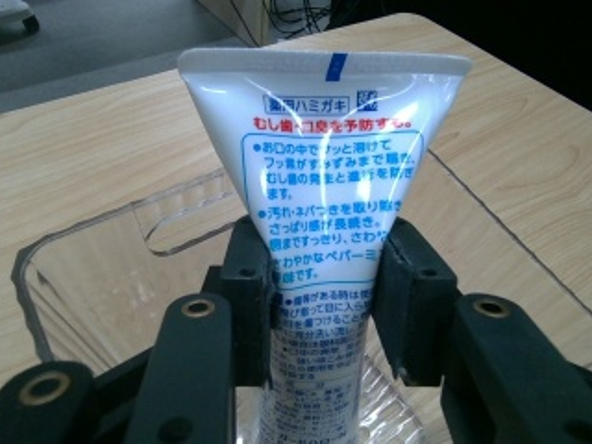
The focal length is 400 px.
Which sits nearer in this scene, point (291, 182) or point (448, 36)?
point (291, 182)

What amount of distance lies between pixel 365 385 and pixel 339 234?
4.86 inches

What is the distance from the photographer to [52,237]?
0.220 meters

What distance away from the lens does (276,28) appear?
5.047ft

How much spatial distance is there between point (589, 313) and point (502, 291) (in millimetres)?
47

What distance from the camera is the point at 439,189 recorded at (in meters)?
0.278

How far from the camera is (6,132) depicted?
26.8 cm

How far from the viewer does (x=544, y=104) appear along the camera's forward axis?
1.188ft

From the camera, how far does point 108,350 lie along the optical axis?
0.184 m

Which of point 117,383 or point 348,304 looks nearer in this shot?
point 117,383

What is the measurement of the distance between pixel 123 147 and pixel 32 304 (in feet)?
0.399

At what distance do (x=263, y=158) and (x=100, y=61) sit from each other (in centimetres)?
155.2

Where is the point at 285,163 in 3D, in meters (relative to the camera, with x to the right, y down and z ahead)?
(-0.002, -0.012, 0.085)

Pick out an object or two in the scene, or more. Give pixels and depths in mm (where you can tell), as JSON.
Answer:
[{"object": "white toothpaste tube", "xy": [330, 185], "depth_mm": 86}, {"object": "clear plastic container", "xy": [84, 278]}]

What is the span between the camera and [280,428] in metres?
0.098

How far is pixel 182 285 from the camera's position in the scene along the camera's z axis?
0.210 metres

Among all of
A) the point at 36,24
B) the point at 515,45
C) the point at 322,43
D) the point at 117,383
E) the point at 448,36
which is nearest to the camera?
the point at 117,383

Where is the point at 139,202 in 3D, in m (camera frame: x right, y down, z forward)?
(-0.096, -0.012, 0.243)
